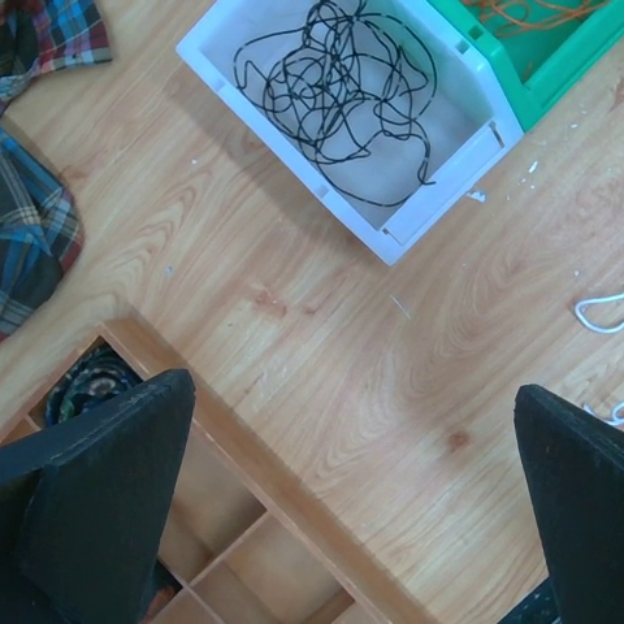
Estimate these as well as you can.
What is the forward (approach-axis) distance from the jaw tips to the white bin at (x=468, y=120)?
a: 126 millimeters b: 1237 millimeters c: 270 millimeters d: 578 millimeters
c: 270 millimeters
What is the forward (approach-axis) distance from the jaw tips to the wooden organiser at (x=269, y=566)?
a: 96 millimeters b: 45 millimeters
b: 45 millimeters
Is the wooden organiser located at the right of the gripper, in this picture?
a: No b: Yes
a: No
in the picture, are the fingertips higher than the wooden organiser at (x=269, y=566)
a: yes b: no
a: yes
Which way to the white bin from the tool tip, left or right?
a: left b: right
b: right
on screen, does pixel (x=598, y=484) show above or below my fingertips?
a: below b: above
a: below
